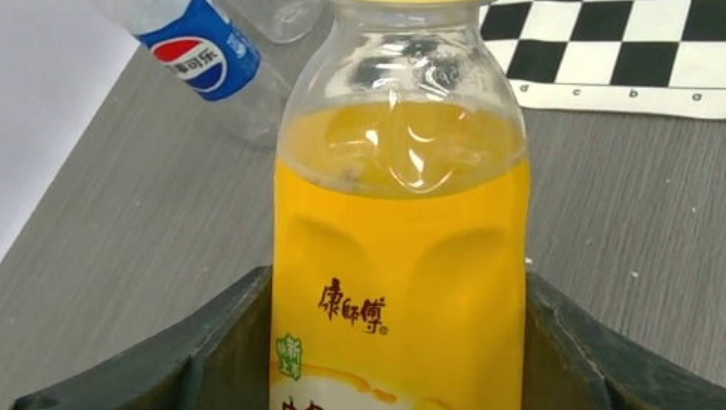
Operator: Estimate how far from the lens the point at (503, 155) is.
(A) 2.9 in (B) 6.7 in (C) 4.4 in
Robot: (C) 4.4 in
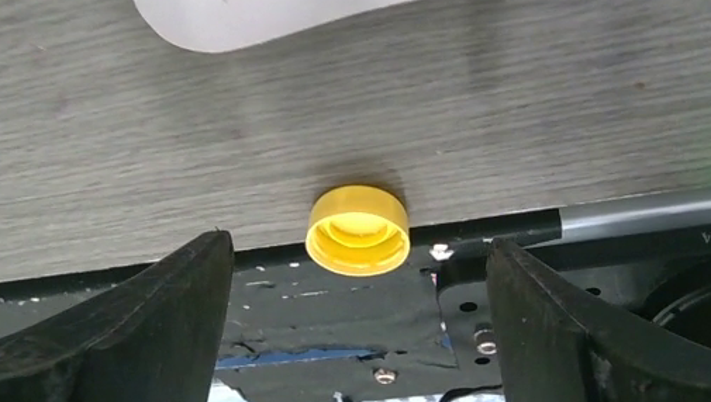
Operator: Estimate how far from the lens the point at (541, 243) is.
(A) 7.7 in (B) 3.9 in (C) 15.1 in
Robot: (A) 7.7 in
